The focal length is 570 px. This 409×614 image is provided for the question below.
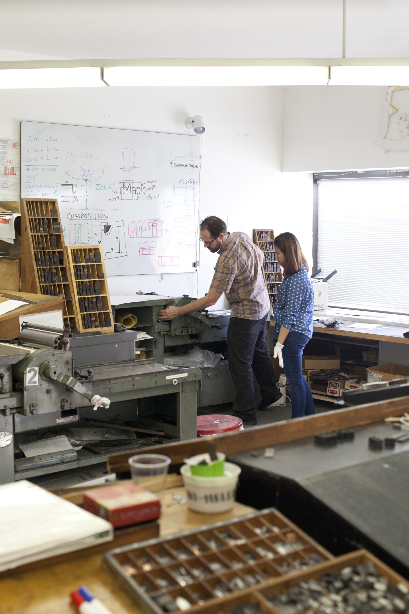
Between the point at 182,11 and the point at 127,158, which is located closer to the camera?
the point at 182,11

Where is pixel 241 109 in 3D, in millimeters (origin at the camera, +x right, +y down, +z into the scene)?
(355, -1885, 5438)

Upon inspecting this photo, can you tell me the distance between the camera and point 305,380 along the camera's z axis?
14.4ft

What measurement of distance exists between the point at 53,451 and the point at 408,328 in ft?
10.5

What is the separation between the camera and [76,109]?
4.38 m

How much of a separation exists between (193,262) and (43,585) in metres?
4.33

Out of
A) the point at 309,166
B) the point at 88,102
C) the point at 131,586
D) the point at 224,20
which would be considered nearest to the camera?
the point at 131,586

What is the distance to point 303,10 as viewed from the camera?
3.53 m

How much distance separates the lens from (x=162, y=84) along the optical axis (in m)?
3.01

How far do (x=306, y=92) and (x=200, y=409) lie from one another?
3.20 meters

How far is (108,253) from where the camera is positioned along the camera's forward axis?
461 centimetres

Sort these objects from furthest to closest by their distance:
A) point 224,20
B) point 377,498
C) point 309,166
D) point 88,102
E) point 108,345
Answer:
point 309,166
point 88,102
point 224,20
point 108,345
point 377,498

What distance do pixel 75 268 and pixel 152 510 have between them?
8.21ft

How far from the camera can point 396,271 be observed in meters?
5.27

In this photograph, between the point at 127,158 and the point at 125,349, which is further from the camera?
the point at 127,158

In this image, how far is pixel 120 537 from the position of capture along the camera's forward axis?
1089 mm

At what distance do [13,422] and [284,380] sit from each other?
10.3 feet

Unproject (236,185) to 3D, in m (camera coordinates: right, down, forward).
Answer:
(0.31, -1.16, 5.46)

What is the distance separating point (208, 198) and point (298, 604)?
458 cm

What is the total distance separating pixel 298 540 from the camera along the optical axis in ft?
3.52

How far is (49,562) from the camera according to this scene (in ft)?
3.40

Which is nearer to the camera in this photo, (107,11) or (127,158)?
(107,11)

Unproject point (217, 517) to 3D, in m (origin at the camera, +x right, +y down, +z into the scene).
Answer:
(0.03, 0.44, 1.21)
